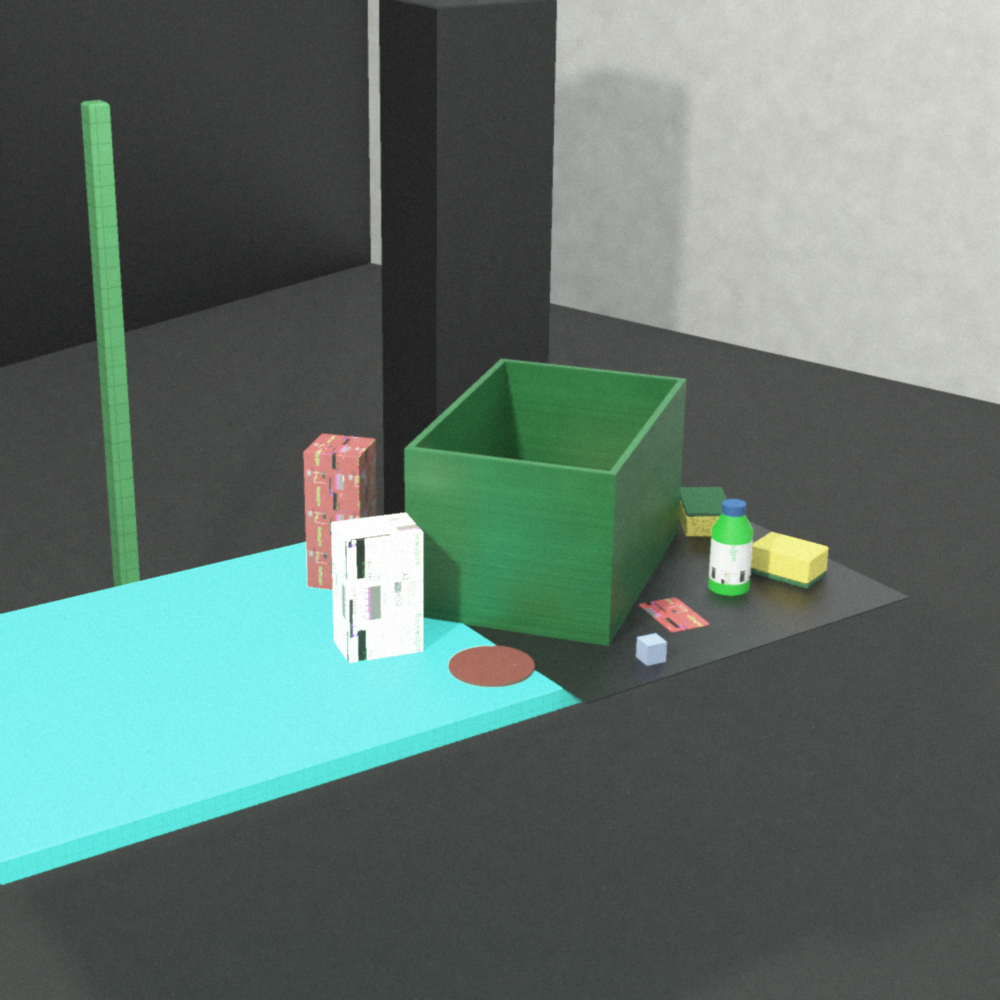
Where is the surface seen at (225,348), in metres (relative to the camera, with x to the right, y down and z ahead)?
(-0.866, -0.478, 5.902)

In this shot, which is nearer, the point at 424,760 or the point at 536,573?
the point at 536,573

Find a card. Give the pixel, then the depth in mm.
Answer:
[673, 614], 2328 mm

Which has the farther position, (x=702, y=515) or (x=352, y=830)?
(x=352, y=830)

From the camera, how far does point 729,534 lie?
235.7 cm

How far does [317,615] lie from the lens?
7.600 feet

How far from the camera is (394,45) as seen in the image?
4016 millimetres

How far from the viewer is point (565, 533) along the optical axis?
2.211m

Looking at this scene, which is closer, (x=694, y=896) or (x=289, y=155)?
(x=694, y=896)

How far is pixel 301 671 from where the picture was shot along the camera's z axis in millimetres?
2175

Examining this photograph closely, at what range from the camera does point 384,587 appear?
217.7 cm

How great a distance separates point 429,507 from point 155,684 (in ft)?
1.268

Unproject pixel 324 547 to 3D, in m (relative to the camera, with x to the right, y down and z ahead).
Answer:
(-0.222, 0.060, 2.367)

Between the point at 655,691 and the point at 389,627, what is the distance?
5.440ft

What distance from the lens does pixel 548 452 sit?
2.591 m

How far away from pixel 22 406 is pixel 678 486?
3253mm

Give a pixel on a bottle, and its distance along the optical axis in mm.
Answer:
(731, 550), 2363 mm

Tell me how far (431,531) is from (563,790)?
4.148 ft

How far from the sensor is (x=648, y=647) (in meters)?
2.189
